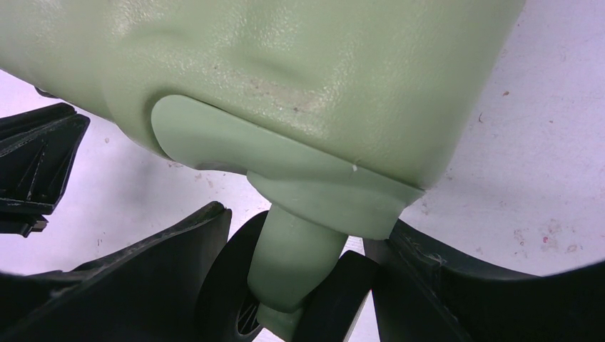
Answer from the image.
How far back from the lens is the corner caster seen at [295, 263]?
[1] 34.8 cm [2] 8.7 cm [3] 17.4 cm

[2]

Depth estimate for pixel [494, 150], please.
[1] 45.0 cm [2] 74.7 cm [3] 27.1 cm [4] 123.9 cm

[3]

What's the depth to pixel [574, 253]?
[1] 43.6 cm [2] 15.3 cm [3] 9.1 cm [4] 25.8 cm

[4]

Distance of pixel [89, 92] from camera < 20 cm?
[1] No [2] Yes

[2]

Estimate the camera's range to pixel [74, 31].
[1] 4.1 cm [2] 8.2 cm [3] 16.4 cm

[2]

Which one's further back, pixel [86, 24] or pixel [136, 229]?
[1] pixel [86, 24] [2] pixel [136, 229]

[2]

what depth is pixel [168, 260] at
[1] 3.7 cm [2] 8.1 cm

[2]

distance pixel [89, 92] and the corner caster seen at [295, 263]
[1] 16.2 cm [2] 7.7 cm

[2]

